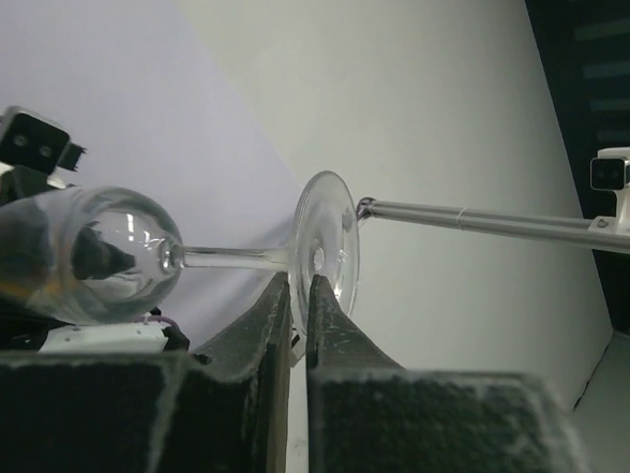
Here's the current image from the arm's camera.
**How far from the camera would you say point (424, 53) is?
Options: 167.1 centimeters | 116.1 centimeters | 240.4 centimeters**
116.1 centimeters

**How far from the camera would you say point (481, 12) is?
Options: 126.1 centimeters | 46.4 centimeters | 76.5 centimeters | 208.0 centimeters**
126.1 centimeters

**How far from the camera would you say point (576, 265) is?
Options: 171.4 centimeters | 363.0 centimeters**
171.4 centimeters

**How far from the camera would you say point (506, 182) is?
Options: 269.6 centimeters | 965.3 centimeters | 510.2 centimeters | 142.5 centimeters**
142.5 centimeters

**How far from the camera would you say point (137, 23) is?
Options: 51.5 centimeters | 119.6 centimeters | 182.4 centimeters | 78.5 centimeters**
78.5 centimeters

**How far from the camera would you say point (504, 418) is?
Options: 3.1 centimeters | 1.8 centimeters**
3.1 centimeters

